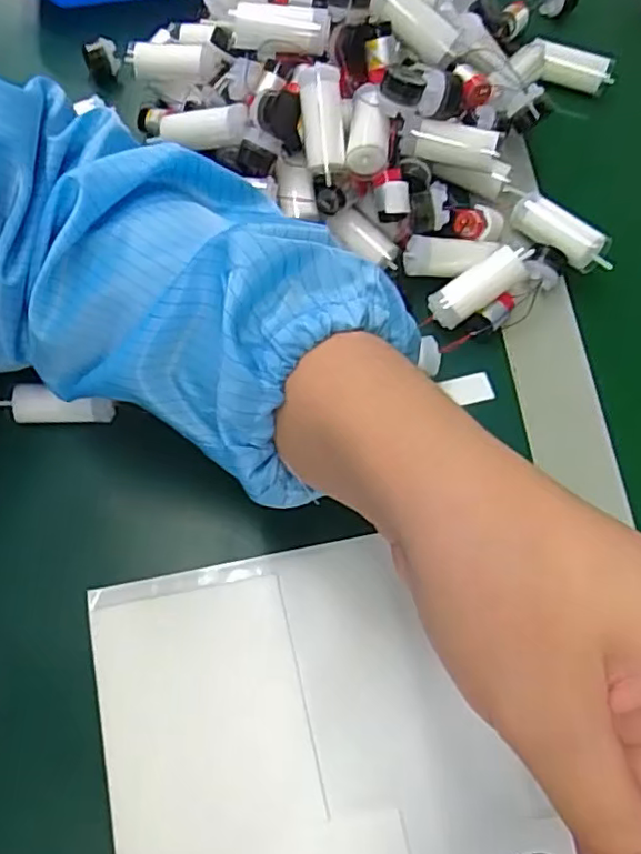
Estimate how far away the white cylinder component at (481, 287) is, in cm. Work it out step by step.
Edges: (432, 319), (533, 250)
Real span ≈ 6.4 cm
Span in pixels = sqrt((533 - 432)^2 + (319 - 250)^2) = 122 px
Focal length ≈ 680 px
Depth = focal length * real span / span in pixels = 680 * 6.4 / 122 = 35.7 cm
